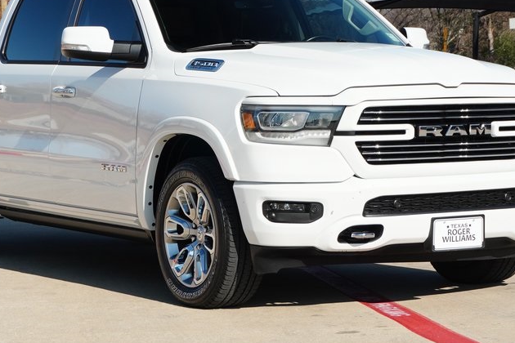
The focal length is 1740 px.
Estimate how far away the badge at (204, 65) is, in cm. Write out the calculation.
Edge pixels: (188, 63), (221, 66)
True size: about 17.7 cm
Size in pixels = sqrt((221 - 188)^2 + (66 - 63)^2) = 33 px
Depth = focal length * true size / size in pixels = 1740 * 17.7 / 33 = 933.3 cm
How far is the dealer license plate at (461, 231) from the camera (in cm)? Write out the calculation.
Edge pixels: (432, 235), (484, 232)
True size: about 25.9 cm
Size in pixels = sqrt((484 - 432)^2 + (235 - 232)^2) = 52 px
Depth = focal length * true size / size in pixels = 1740 * 25.9 / 52 = 866.7 cm
